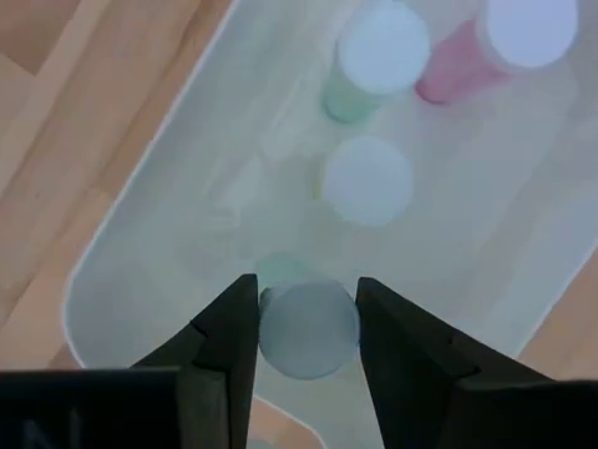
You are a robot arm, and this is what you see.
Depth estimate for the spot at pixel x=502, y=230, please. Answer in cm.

19.0 cm

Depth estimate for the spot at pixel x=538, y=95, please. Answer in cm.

18.4 cm

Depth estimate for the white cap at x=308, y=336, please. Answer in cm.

9.4 cm

